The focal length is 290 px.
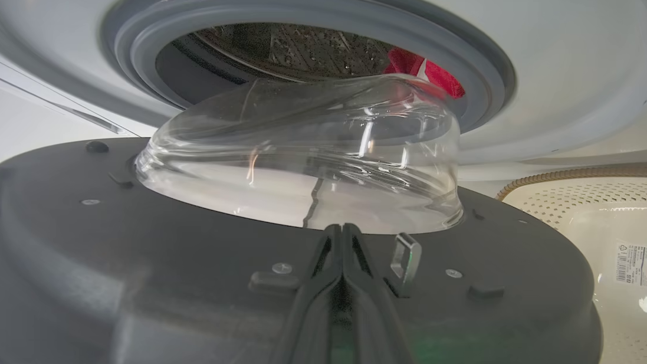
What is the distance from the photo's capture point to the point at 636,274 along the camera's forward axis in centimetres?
37.7

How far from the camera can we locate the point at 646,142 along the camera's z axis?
27.6 centimetres

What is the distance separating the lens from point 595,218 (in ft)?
1.257

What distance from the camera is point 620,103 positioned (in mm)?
221
